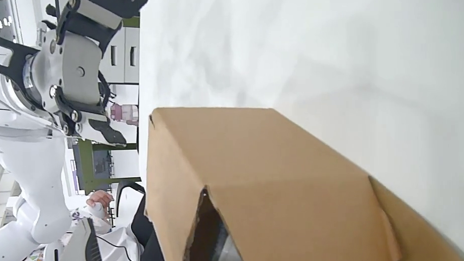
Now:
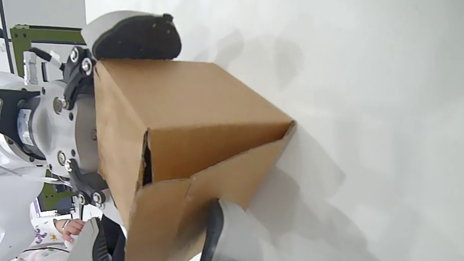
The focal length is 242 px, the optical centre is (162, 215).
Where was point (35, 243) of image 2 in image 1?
[73, 225]
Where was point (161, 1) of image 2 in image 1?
[228, 5]
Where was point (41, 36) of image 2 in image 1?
hidden
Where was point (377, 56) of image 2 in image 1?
out of view
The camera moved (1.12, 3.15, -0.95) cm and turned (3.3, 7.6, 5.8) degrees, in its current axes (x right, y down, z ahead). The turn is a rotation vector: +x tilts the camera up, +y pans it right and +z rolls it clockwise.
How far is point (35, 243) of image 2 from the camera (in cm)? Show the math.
Match in image 1: (73, 225)
Lens distortion: small
Corrected for the turn = (73, 225) rotated by (-3.3, -7.6, -5.8) degrees = (36, 251)
Shift in y = 251 - 243 = 8 px, too small to triangulate
Estimated depth ~ 93.1 cm
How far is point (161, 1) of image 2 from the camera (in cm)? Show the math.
Match in image 1: (228, 5)
Lens distortion: too large to triangulate
Estimated depth ~ 20.4 cm
